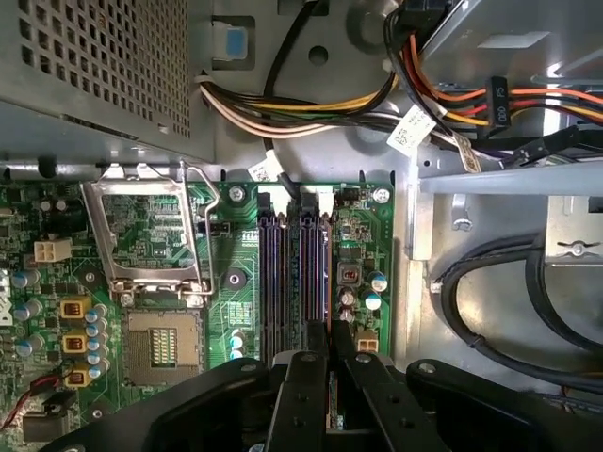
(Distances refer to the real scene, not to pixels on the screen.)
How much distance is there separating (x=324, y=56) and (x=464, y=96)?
0.237 feet

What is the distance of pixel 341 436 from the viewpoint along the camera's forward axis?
0.270 ft

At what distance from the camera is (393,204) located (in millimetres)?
188

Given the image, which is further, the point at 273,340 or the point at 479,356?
the point at 479,356

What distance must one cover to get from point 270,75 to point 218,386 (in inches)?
5.90

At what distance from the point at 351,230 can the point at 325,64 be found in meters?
0.086

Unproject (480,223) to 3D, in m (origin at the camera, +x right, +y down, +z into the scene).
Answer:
(0.097, -0.004, 0.201)

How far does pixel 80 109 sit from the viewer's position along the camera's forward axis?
0.077 m

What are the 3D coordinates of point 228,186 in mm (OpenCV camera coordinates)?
(-37, -22, 187)

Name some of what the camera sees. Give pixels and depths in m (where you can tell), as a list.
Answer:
- board (152, 274): 0.185 m
- cables (487, 258)

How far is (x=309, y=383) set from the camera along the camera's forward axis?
0.327 feet

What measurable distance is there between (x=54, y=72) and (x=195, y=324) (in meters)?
0.147

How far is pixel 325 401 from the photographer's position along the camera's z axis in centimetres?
9.1

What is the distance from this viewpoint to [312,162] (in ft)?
0.637

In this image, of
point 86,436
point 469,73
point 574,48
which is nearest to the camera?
point 86,436

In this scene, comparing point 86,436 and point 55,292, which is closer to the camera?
point 86,436

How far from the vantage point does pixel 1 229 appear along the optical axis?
0.617ft

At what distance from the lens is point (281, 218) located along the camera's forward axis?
18.1cm
